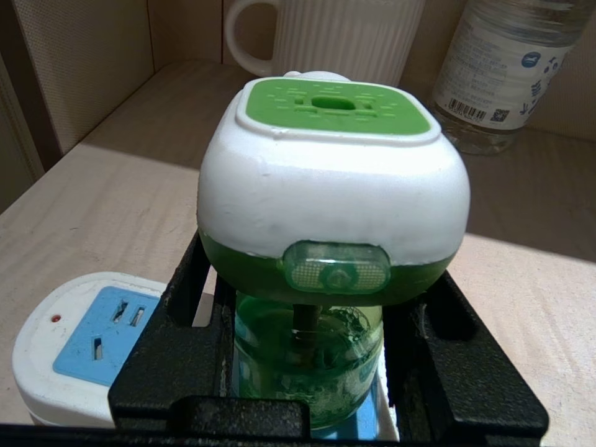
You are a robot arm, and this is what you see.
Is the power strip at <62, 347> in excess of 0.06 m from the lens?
Yes.
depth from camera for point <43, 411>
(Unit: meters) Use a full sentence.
In this image, the depth of point <43, 411> is roughly 0.115 m.
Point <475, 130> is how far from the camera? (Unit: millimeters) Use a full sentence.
In this image, the depth of point <475, 130> is roughly 282 mm.
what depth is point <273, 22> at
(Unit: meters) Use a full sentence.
Along the camera's viewing axis, point <273, 22> is 0.280 m out.
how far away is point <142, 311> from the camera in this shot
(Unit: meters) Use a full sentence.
From the lens, point <142, 311> is about 0.136 m away.
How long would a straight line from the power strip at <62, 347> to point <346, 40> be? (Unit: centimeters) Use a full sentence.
The power strip at <62, 347> and point <346, 40> sit about 21.4 cm from each other.
